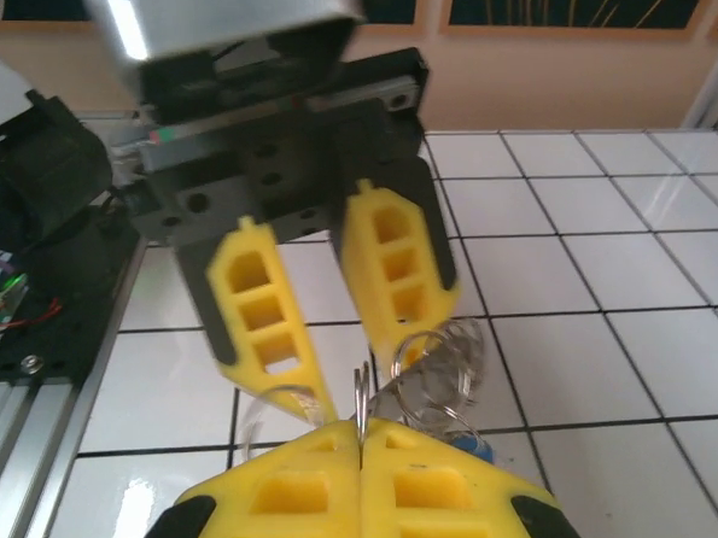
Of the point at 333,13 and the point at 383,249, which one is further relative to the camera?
the point at 383,249

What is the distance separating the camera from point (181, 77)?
8.5 cm

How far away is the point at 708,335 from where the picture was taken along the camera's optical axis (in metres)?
0.39

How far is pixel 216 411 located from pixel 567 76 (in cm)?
60.2

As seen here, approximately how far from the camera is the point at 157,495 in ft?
0.94

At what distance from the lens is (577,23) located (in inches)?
23.38

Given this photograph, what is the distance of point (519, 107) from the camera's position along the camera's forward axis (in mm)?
654

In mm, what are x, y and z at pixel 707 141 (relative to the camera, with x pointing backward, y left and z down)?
(-623, -455, -166)

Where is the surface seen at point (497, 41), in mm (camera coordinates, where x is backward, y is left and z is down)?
(-599, -174, -286)

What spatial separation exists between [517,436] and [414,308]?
22.3 centimetres

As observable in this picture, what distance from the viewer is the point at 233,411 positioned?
327 mm

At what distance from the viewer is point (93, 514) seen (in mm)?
276

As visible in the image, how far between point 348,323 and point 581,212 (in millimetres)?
289

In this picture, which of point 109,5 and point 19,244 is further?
point 19,244

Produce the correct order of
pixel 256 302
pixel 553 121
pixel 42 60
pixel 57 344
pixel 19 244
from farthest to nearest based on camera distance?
pixel 553 121, pixel 42 60, pixel 57 344, pixel 19 244, pixel 256 302

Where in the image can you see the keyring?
[360, 402]

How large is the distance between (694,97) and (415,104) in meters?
0.71

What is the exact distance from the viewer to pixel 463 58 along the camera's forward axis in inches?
23.95
